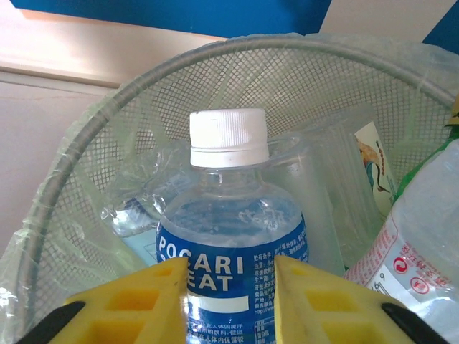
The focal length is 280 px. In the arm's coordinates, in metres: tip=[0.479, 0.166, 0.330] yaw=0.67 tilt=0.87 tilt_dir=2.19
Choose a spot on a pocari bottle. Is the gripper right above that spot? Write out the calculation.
Pocari bottle: at (228, 215)
Spot straight below the gripper: (232, 272)
Error right in the image ≈ -0.002 m
Error up in the image ≈ 0.018 m
Image right, in the arm's axes = (cos(yaw), sin(yaw)) = (cos(0.67), sin(0.67)) = (0.784, 0.621)
Image up, in the arm's axes = (-sin(yaw), cos(yaw)) = (-0.621, 0.784)
Move = error right · image right + error up · image up = -0.002 · (0.784, 0.621) + 0.018 · (-0.621, 0.784) = (-0.013, 0.013) m
New position = tip + move = (0.479, 0.166) + (-0.013, 0.013) = (0.466, 0.179) m
Length of the move = √((-0.013)² + 0.013²) = 0.018 m
Lined up (within 0.02 m)? 0.018 < 0.02, so yes
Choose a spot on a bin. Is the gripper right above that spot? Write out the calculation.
Bin: at (86, 122)
Spot straight below the gripper: (232, 272)
Error right in the image ≈ -0.077 m
Error up in the image ≈ 0.078 m
Image right, in the arm's axes = (cos(yaw), sin(yaw)) = (cos(0.67), sin(0.67)) = (0.784, 0.621)
Image up, in the arm's axes = (-sin(yaw), cos(yaw)) = (-0.621, 0.784)
Move = error right · image right + error up · image up = -0.077 · (0.784, 0.621) + 0.078 · (-0.621, 0.784) = (-0.109, 0.013) m
New position = tip + move = (0.479, 0.166) + (-0.109, 0.013) = (0.370, 0.179) m
Length of the move = √((-0.109)² + 0.013²) = 0.110 m
Lined up (within 0.02 m)? 0.110 ≥ 0.02, so no
